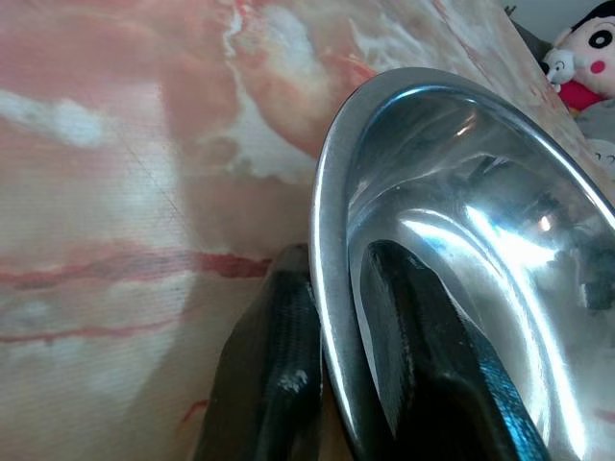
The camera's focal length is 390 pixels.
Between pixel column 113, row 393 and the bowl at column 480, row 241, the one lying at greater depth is the bowl at column 480, row 241.
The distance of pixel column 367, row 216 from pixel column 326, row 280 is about 3 inches.
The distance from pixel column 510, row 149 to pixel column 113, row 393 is 6 inches.
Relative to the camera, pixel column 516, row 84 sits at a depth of 14 inches.
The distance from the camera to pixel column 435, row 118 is 6 inches.
